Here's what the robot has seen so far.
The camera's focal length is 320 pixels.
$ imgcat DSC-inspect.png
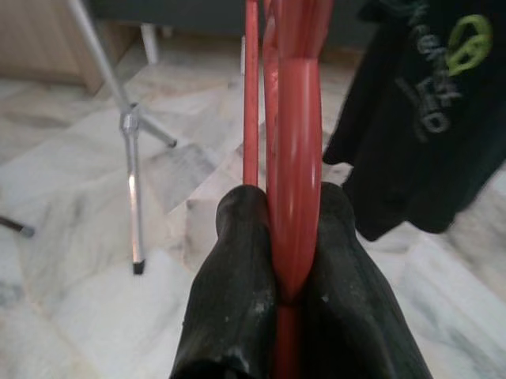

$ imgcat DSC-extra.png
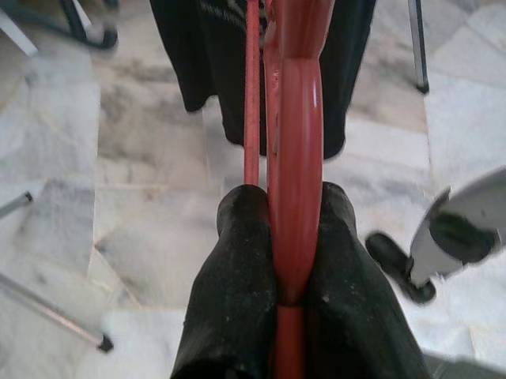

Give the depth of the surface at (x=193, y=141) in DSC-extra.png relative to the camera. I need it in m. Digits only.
0.852
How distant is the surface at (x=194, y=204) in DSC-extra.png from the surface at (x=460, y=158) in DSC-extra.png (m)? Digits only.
0.706
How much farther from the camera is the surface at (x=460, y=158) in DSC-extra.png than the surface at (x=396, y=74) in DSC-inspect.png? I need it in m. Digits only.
0.308
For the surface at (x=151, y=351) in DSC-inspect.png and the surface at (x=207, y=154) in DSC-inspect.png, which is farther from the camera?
surface at (x=207, y=154) in DSC-inspect.png
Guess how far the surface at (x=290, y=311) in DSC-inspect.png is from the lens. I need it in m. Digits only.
0.063
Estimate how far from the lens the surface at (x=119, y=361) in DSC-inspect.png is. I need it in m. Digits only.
0.655
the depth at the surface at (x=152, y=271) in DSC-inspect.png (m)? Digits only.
0.772
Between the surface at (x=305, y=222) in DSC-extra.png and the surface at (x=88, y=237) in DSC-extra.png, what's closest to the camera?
surface at (x=305, y=222) in DSC-extra.png
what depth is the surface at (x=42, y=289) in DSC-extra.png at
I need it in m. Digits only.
0.724
